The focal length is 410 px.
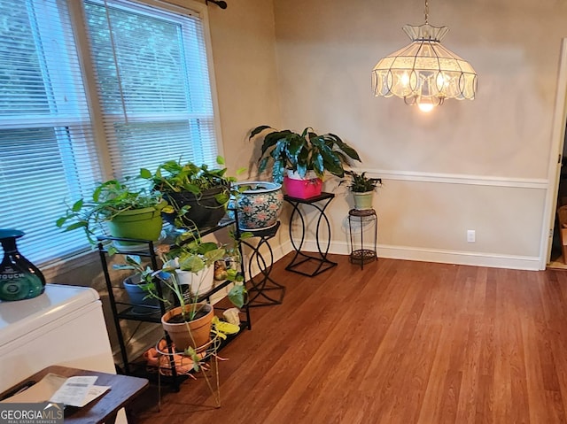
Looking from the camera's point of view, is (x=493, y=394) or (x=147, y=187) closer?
(x=493, y=394)

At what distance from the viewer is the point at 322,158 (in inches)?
129

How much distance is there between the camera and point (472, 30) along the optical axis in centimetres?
311

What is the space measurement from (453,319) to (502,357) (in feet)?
1.48

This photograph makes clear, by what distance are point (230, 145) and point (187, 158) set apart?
49 centimetres

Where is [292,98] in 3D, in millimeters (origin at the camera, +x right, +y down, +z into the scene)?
(87, -1058, 3807)

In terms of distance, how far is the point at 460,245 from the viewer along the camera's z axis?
357 centimetres

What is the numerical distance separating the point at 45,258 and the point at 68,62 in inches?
38.2

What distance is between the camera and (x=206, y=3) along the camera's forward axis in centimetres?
286

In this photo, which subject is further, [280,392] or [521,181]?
[521,181]

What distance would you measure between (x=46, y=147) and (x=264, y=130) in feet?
6.55

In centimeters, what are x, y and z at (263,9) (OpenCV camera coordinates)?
(-17, -175, 353)

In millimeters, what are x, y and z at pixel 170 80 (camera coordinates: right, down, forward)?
(-734, -858, 2652)

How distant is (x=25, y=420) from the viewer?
3.39ft

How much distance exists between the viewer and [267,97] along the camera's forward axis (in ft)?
12.0

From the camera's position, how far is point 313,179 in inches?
134

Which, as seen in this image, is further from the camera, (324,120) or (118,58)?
(324,120)

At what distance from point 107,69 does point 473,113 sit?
2.67m

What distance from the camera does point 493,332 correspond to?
8.27 ft

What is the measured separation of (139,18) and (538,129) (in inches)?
115

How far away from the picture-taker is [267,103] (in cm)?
366

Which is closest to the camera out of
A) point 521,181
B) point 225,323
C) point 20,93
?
point 20,93

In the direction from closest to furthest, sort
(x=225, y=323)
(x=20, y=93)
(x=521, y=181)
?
(x=20, y=93) < (x=225, y=323) < (x=521, y=181)
